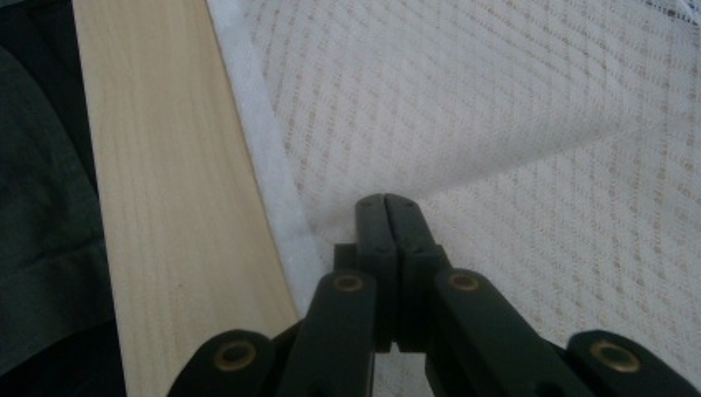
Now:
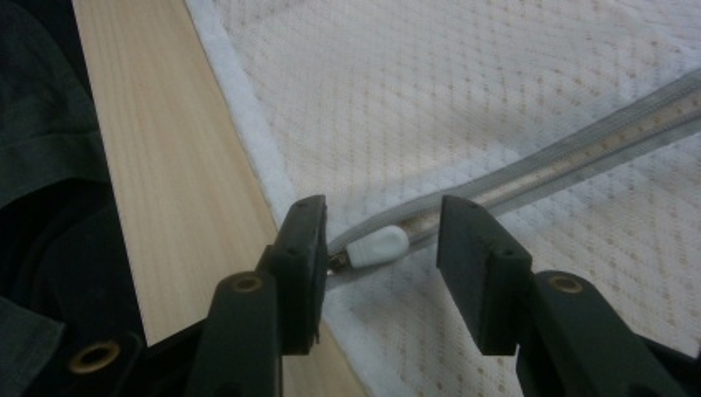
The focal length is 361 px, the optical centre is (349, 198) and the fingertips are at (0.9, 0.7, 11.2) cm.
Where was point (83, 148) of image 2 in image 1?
[83, 274]
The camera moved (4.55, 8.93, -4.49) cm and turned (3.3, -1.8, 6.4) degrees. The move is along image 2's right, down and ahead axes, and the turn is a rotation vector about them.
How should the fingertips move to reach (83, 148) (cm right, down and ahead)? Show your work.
In image 1: (83, 274)
Lens distortion: small
Without the rotation = (83, 274) rotated by (-3.3, 1.8, -6.4) degrees = (107, 323)
Disparity in y = 323 - 148 = 175 px
Pixels from centre = 323 - 198 = 125 px
Depth = (focal length * move down - pixels from centre * move ahead) / disparity = (361 * 8.93 - 125 * (-4.49)) / 175 = (3223.73 - (-561.25)) / 175 = 3784.98 / 175 = 21.6 cm
Right of the camera: about -16.1 cm
Down from the camera: about -3.0 cm
From the fingertips = (right, down, depth) - fingertips = (-16.1, -3.0, 21.6) - (0.9, 0.7, 11.2) = (-17.0, -3.7, 10.4) cm
Between the fingers? no
